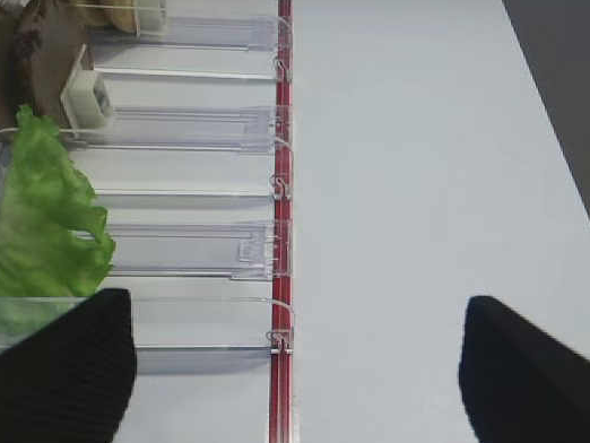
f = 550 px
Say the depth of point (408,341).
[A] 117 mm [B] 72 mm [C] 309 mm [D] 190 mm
C
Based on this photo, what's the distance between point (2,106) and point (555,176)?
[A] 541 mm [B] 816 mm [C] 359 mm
C
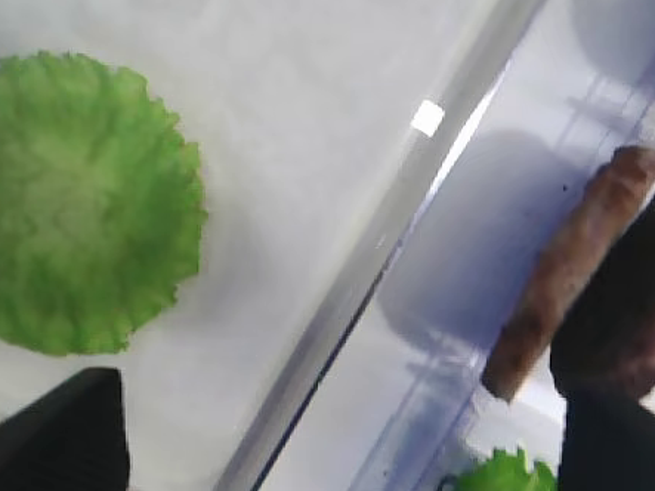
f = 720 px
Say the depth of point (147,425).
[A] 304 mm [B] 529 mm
A
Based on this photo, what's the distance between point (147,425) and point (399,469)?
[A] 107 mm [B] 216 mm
A
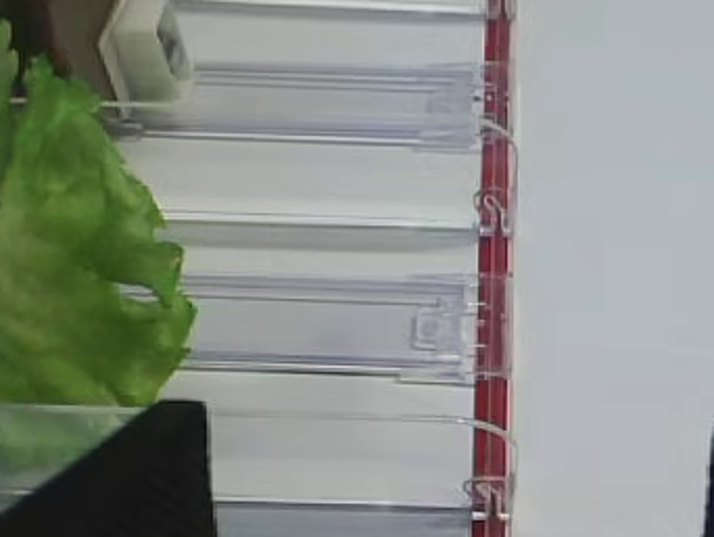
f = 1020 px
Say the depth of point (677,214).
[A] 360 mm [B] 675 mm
A
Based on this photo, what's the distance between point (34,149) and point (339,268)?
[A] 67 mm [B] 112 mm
B
